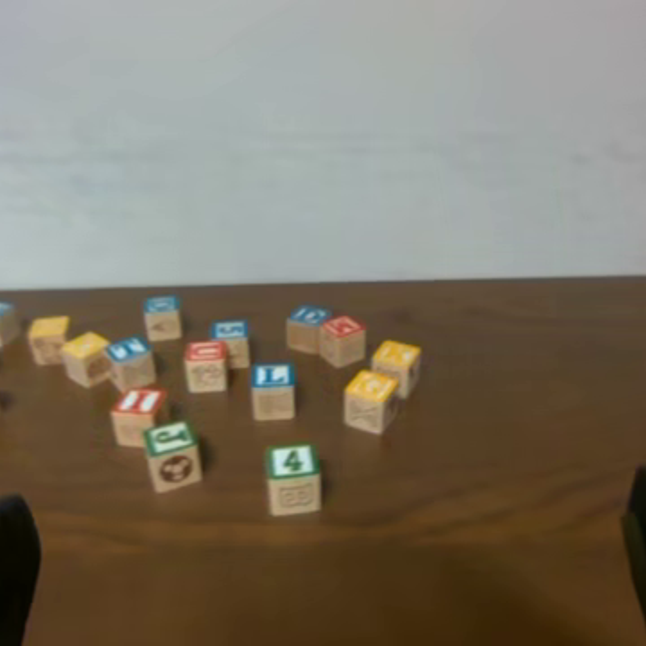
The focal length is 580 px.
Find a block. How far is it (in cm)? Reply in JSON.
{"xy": [169, 440], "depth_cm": 37.2}
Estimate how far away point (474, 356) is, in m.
0.509
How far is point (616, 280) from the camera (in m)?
0.642
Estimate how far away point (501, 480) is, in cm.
37.9
